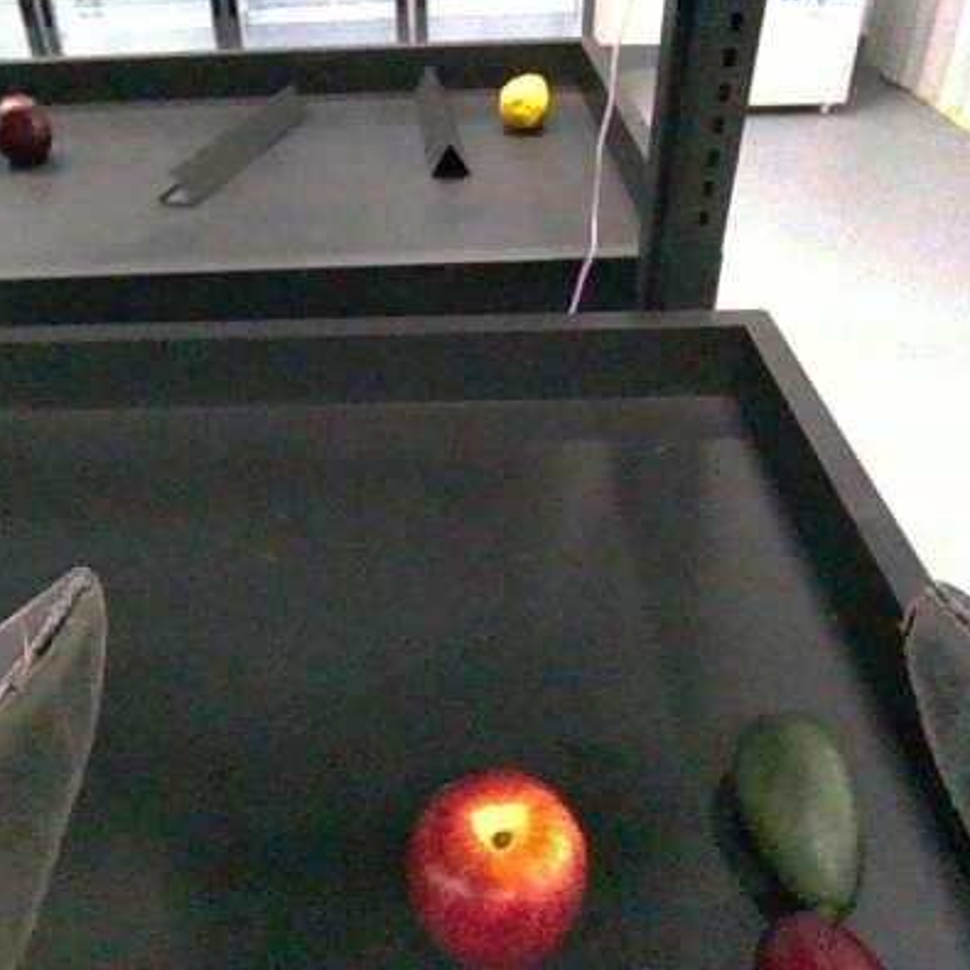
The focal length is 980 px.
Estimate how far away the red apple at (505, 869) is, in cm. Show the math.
Real span ≈ 7.9 cm
Edge pixels: (408, 869), (585, 869)
Apparent span = 585 - 408 = 177 px
Depth = focal length * real span / apparent span = 980 * 7.9 / 177 = 43.7 cm
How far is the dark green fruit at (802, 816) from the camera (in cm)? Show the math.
Real span ≈ 5.1 cm
Edge pixels: (751, 830), (856, 803)
Apparent span = sqrt((856 - 751)^2 + (830 - 803)^2) = 108 px
Depth = focal length * real span / apparent span = 980 * 5.1 / 108 = 46.3 cm
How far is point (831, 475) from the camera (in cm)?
64.3
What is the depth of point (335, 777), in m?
0.53
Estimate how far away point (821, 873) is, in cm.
44.7
